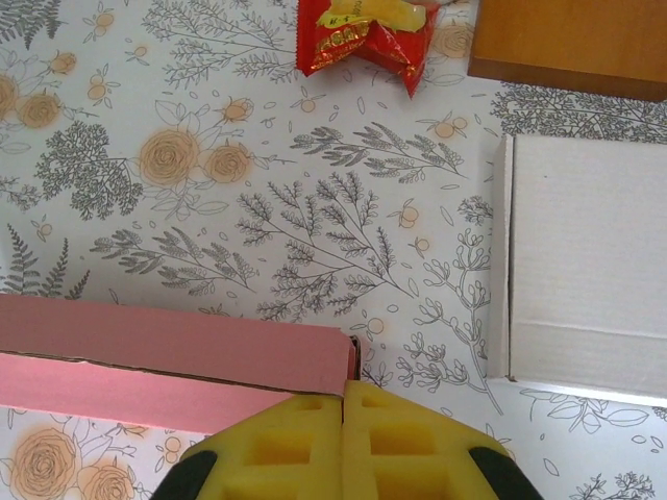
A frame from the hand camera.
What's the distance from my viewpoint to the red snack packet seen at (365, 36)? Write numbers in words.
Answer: two hundred thirty-four millimetres
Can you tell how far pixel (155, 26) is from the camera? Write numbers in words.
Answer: two hundred ninety-four millimetres
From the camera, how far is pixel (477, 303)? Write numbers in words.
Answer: two hundred thirty millimetres
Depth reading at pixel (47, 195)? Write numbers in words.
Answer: two hundred sixty-eight millimetres
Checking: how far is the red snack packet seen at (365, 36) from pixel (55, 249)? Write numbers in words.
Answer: two hundred thirty-three millimetres
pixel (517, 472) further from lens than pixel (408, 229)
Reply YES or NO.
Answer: NO
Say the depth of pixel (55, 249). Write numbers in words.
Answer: two hundred fifty-eight millimetres
